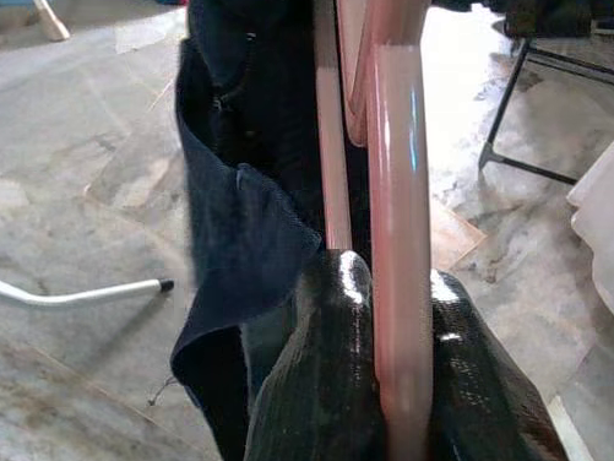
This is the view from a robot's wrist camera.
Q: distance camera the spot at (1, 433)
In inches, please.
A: 29.9
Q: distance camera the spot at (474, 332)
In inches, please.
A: 2.6
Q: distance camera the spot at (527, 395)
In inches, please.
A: 2.4
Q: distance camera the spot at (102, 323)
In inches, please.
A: 35.2
